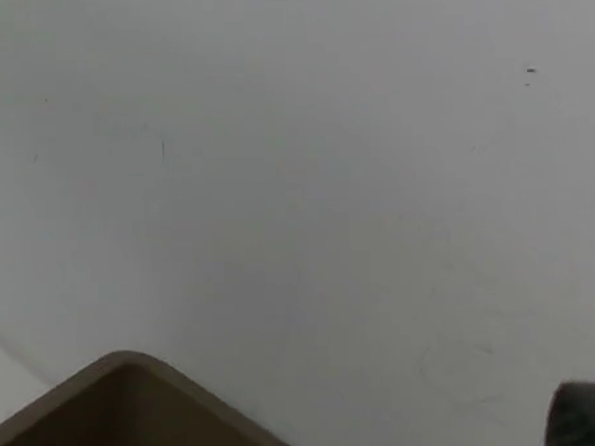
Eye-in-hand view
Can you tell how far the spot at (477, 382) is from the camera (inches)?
28.8 inches.
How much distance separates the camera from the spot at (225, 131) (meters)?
0.769 meters.
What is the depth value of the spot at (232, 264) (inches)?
31.5 inches.
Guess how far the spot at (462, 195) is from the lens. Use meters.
0.696 meters.
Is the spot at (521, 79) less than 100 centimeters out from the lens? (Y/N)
Y.
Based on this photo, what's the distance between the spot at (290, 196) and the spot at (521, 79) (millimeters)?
173 millimeters.
